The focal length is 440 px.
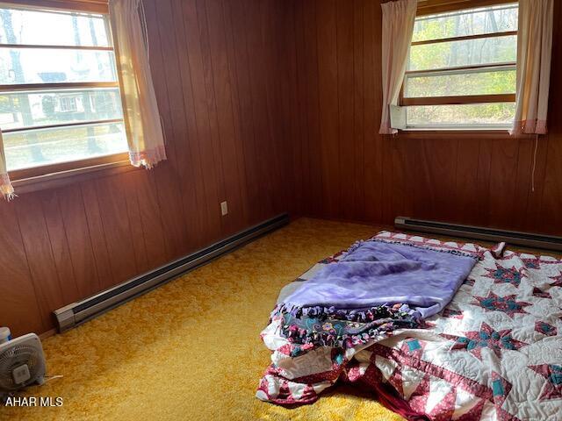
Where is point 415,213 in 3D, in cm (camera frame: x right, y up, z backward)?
(118, -3, -388)

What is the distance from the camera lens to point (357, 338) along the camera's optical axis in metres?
1.90

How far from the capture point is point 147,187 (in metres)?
3.06

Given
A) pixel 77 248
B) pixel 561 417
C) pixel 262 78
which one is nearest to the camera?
pixel 561 417

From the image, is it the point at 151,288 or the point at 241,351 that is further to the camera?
the point at 151,288

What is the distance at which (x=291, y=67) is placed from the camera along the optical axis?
4168mm

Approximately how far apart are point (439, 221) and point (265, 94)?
6.18 feet

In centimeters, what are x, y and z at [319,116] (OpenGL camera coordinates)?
(36, 89, -414)

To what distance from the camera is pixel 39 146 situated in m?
2.51

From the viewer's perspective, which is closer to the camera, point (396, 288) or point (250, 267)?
point (396, 288)

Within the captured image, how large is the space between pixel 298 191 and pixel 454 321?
270 centimetres

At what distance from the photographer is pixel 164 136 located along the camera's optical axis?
10.3 ft

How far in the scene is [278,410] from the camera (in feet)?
6.01

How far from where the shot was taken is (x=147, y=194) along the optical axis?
10.1ft

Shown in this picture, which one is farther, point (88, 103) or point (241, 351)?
point (88, 103)

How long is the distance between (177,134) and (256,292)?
129 cm

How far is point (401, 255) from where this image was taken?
252cm

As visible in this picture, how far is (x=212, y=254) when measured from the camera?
348 cm

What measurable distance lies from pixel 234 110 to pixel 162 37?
2.76 ft

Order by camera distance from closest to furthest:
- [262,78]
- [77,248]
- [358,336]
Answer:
[358,336]
[77,248]
[262,78]

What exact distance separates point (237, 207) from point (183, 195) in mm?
614

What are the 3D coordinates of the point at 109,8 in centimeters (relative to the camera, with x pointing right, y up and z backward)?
(-103, 121, -264)

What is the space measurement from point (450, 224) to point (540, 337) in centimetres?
200
